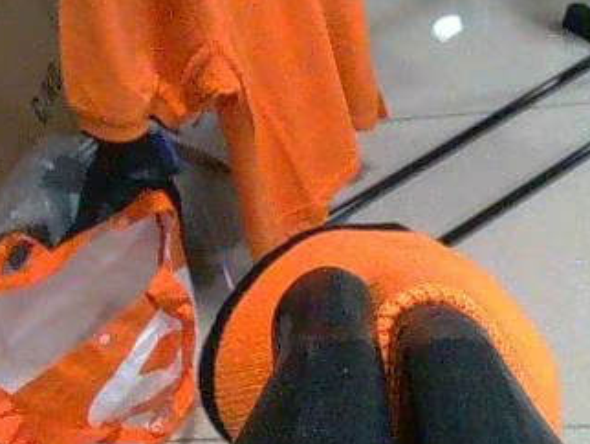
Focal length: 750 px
Query: is the camera less than 1000 mm away from point (x=107, y=437)
Return a boolean.
Result: True
Query: Give me the depth of point (x=526, y=55).
Result: 1166 mm, roughly.
Query: Estimate how far from the lens the orange-and-white bag at (x=44, y=369) is.
Result: Approximately 706 mm.
